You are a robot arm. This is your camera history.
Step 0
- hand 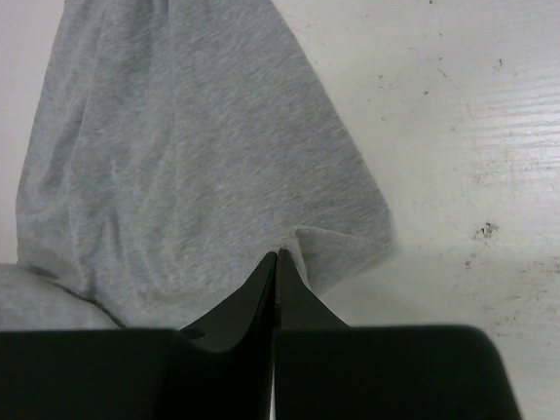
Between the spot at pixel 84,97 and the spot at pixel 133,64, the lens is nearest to the spot at pixel 133,64.
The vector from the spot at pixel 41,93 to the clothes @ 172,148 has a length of 22.7cm.
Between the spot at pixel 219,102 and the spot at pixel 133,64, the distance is 9.3cm.
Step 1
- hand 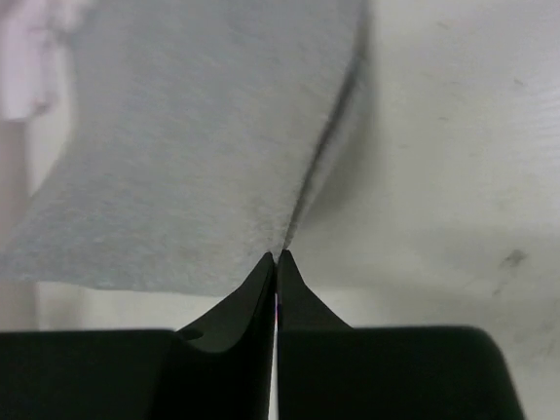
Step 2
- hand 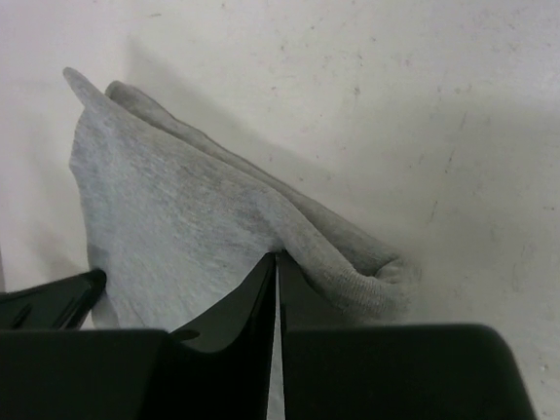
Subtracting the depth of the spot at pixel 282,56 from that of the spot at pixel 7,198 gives 32.1cm.
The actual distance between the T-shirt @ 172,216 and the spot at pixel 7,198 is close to 39.7cm.
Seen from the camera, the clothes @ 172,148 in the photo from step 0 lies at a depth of 28.7cm.
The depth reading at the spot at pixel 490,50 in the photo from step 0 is 17.8cm.
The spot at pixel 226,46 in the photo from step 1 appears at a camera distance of 29.3cm.
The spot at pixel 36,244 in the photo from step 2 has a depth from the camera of 42.8cm.
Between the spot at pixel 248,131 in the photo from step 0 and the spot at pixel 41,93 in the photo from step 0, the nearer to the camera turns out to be the spot at pixel 248,131 in the photo from step 0.
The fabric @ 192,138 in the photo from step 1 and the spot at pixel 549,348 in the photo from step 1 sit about 26.8cm from each other.
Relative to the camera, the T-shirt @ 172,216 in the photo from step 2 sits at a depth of 20.2cm.
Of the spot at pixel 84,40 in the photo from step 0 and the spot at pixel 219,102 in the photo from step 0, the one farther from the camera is the spot at pixel 84,40 in the photo from step 0.
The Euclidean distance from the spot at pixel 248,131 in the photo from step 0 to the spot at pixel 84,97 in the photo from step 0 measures 19.7cm.
